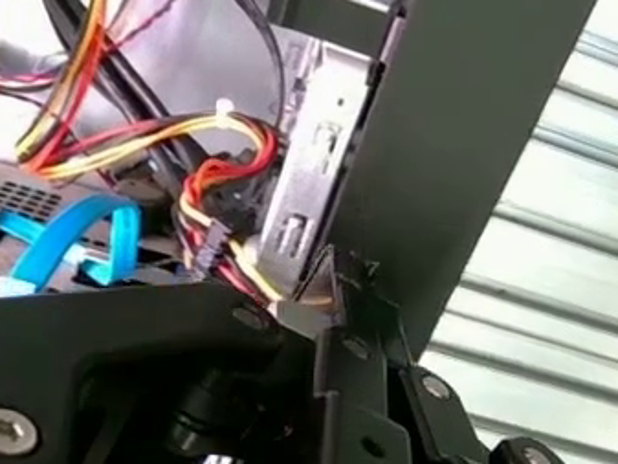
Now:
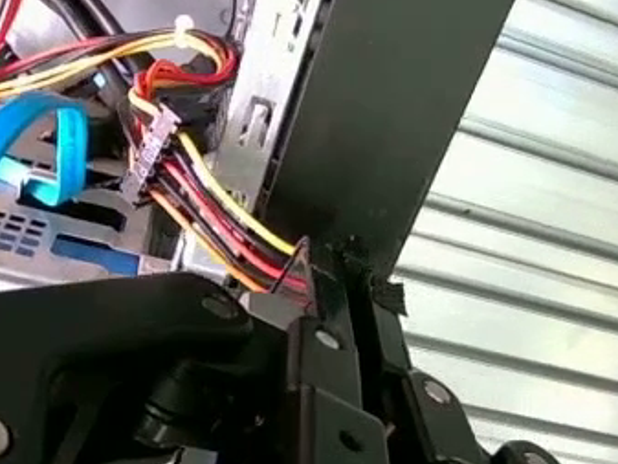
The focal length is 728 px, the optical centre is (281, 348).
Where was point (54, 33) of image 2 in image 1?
[110, 120]
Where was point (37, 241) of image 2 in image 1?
hidden
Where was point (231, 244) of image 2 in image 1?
hidden
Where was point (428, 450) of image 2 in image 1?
on the gripper
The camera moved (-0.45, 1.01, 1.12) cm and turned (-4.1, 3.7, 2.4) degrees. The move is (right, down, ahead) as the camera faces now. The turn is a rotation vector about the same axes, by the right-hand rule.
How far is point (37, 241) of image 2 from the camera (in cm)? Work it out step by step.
In image 1: hidden, so can't triangulate
Estimated depth ~ 23.1 cm
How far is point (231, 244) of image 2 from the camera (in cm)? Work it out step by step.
In image 1: hidden, so can't triangulate
Estimated depth ~ 16.7 cm
